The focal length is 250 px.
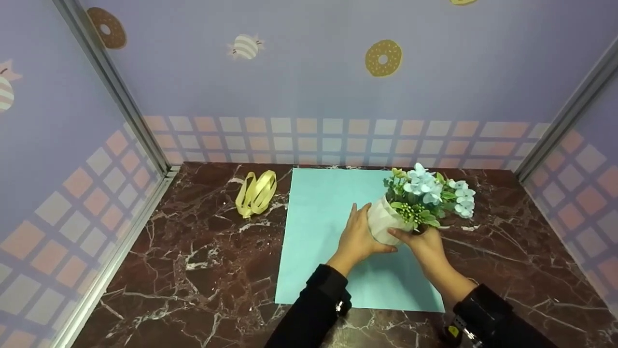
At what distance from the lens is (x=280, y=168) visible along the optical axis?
33.64 inches

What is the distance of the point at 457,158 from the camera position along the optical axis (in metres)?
0.82

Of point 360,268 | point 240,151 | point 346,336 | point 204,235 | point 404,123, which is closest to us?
point 346,336

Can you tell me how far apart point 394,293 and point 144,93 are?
82.5cm

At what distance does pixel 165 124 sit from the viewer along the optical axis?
78.4 centimetres

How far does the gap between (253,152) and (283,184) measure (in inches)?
5.98

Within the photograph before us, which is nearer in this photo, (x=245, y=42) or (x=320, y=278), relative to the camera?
(x=320, y=278)

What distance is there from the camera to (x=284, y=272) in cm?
60.1

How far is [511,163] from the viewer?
0.81 meters

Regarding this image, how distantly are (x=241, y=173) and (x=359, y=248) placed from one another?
1.616 ft

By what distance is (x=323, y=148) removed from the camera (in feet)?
2.69

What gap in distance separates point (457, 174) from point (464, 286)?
489 millimetres

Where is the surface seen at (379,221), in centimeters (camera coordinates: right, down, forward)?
(14.4, 9.0, 53.5)

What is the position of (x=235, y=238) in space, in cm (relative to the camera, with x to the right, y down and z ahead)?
(-20.0, 15.6, 67.1)

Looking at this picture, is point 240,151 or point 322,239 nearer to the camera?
point 322,239

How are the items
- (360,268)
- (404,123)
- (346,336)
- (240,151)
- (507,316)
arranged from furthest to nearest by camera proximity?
(240,151) > (404,123) > (360,268) > (346,336) > (507,316)

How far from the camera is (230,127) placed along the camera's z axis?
2.554ft

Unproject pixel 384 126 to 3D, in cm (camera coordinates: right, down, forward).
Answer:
(21.6, -15.5, 75.1)

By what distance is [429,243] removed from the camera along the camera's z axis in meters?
0.49

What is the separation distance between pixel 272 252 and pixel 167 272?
0.826ft

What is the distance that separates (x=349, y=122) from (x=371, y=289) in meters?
0.45

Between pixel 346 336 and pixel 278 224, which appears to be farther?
pixel 278 224

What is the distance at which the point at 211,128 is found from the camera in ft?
2.59
